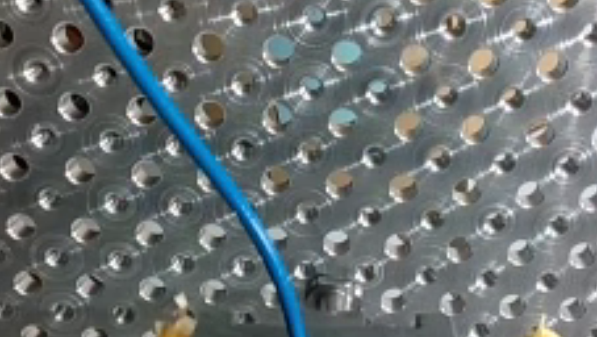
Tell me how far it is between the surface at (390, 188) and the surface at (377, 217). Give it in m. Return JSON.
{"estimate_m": 0.011}
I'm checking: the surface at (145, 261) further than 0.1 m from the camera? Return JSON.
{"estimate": true}
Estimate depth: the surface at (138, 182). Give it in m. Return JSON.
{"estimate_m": 0.254}
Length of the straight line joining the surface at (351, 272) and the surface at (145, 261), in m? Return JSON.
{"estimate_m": 0.068}
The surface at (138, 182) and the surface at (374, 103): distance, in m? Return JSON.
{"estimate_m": 0.079}
